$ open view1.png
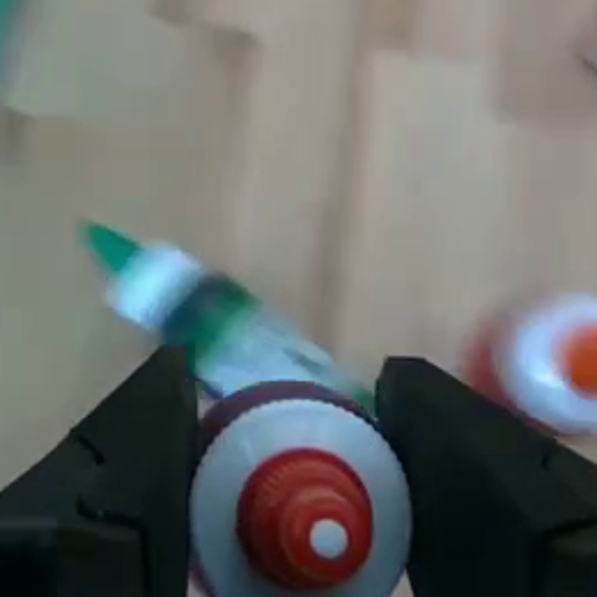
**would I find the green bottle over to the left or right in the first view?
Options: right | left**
left

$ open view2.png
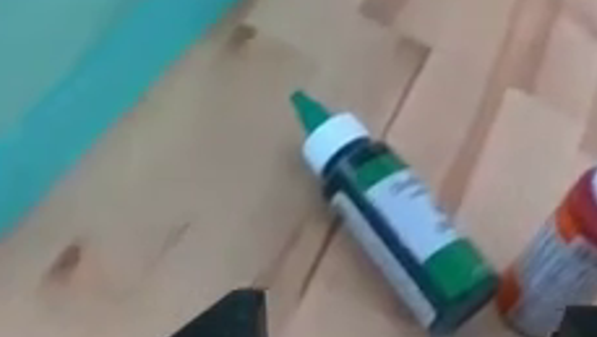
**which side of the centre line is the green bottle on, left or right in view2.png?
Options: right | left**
right

